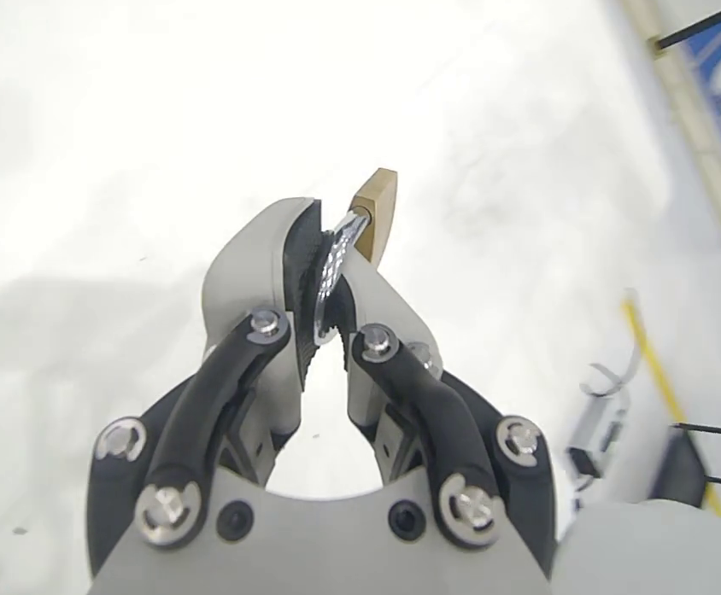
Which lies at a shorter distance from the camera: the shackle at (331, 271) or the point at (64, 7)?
shackle at (331, 271)

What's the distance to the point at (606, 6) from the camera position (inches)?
81.0

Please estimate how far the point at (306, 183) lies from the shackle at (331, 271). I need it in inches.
5.9

